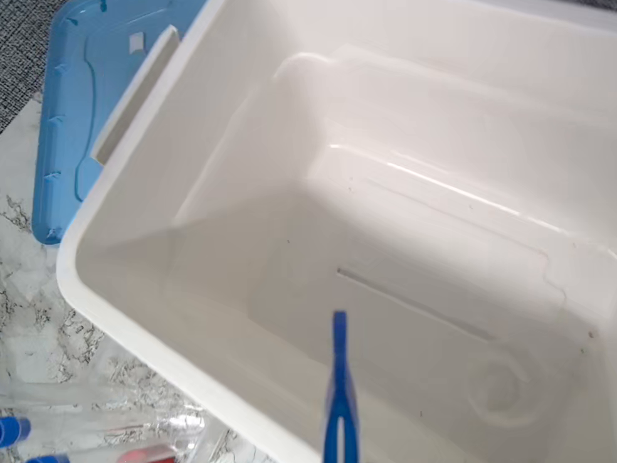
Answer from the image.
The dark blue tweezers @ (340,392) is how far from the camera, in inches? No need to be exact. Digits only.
3

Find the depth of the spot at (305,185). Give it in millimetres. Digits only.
402

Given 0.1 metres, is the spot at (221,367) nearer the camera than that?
no

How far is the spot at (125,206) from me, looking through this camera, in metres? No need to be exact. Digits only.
0.26

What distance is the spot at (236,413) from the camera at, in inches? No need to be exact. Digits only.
7

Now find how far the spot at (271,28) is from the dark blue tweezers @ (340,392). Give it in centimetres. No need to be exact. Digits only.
27

